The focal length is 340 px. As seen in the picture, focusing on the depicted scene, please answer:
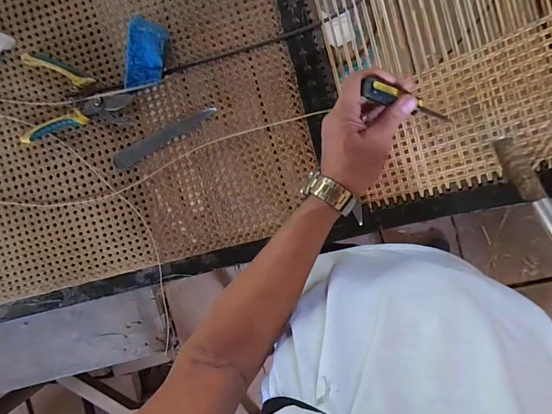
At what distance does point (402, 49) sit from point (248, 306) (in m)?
0.41

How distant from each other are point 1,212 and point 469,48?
747 millimetres

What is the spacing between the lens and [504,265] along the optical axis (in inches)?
46.31

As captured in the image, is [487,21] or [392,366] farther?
[487,21]

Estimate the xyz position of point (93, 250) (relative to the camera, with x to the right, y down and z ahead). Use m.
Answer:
(-0.296, 0.071, 0.557)

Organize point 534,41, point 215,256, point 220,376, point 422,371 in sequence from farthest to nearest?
point 215,256
point 534,41
point 220,376
point 422,371

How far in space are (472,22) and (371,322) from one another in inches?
15.67

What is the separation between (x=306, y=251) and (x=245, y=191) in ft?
0.68

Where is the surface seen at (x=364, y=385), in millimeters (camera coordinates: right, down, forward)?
(62, 126, 241)

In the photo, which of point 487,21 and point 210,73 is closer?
point 487,21

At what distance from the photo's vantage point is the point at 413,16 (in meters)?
0.48

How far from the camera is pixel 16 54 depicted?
554 mm

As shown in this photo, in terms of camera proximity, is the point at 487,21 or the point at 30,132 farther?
the point at 30,132

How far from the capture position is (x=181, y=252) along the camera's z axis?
549 mm

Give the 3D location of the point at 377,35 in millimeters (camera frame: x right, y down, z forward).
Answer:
(146, -249, 504)

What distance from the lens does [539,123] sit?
1.349ft

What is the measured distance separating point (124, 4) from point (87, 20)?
65 mm

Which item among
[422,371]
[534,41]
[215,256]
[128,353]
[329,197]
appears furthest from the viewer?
[128,353]

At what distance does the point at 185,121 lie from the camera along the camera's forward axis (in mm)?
544

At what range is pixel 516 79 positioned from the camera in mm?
419

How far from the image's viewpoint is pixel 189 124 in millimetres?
544

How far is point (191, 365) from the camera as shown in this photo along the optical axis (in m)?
0.31

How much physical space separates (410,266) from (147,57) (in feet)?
1.54
